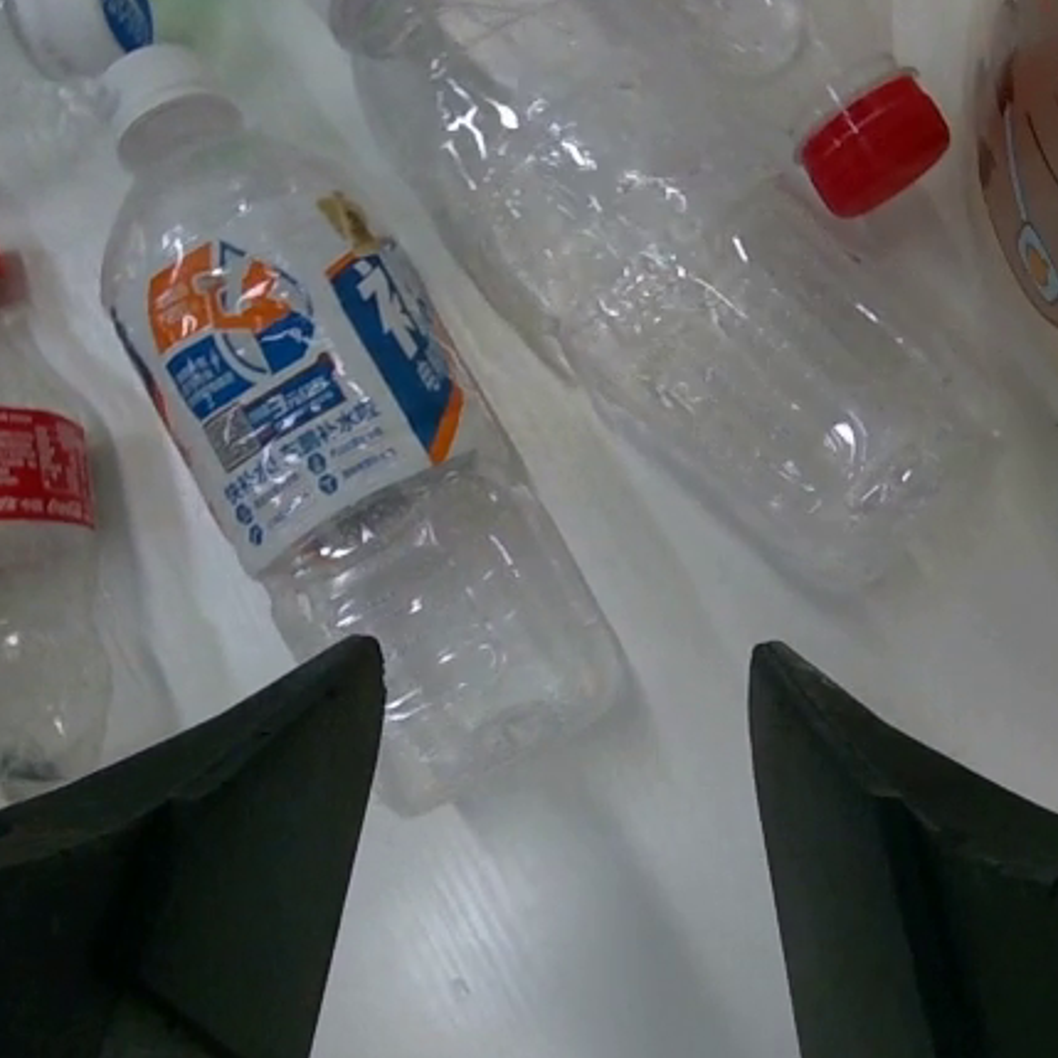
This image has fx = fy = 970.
From the camera's view, which of the two is not the leftmost: the white cap seen at (75,3) or the bottle seen at (356,464)? The bottle
From which side of the photo should a sideways-moving cover start so that the white cap seen at (75,3) stays visible longer than the bottle seen at (356,464), left or right? Right
